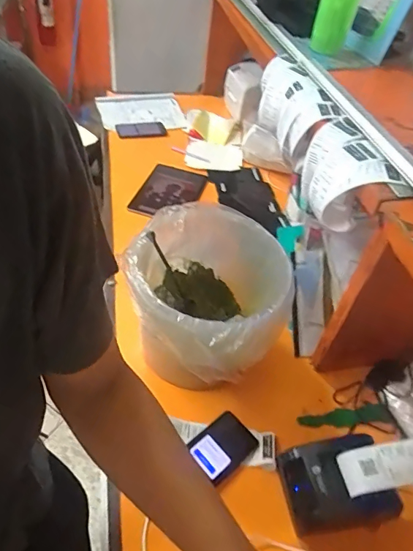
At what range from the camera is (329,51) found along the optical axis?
93.6 centimetres

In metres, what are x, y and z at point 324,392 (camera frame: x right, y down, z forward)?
(0.217, 0.215, 0.792)

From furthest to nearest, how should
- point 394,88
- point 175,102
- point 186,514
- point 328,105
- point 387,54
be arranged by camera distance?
point 175,102 → point 387,54 → point 394,88 → point 328,105 → point 186,514

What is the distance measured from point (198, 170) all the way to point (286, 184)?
0.872ft

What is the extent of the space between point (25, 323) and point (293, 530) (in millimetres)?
564

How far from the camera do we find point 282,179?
1.243 metres

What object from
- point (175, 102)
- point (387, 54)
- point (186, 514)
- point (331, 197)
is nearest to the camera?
point (186, 514)

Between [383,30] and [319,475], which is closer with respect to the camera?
[319,475]

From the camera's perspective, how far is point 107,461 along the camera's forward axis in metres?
0.409

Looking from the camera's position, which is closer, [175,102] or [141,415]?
[141,415]

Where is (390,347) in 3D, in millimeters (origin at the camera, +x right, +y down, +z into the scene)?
(319, 125, 751)

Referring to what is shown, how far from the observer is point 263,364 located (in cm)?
81.1

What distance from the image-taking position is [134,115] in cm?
148.9

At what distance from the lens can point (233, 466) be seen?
0.689 m

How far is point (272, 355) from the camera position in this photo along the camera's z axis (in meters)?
0.817

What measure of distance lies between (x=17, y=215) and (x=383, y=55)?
0.980 m

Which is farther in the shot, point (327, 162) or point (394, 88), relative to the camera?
point (394, 88)

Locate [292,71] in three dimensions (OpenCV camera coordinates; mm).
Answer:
(168, -399, 812)

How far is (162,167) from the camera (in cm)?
126.9

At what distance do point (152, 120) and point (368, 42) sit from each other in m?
0.714

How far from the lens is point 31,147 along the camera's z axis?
0.219 m

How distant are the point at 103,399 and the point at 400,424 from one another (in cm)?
54.9

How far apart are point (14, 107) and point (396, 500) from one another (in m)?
0.675
